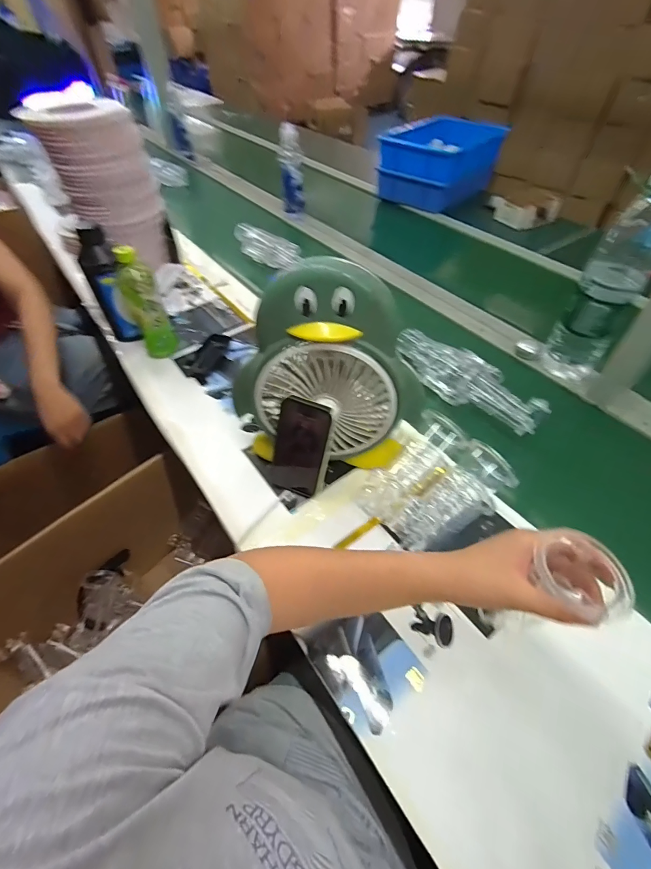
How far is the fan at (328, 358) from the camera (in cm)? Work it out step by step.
Endpoints: (333, 256), (333, 461)
True size ~ 26.8 cm
Size in the image = 461 - 256 = 205 px
Focal length ~ 390 px
Distance from the camera = focal length * true size / size in the image = 390 * 26.8 / 205 = 51.0 cm
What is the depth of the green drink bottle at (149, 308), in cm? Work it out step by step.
Endpoints: (121, 245), (164, 358)
True size ~ 22.5 cm
Size in the image = sqrt((164 - 121)**2 + (358 - 245)**2) = 121 px
Distance from the camera = focal length * true size / size in the image = 390 * 22.5 / 121 = 72.5 cm
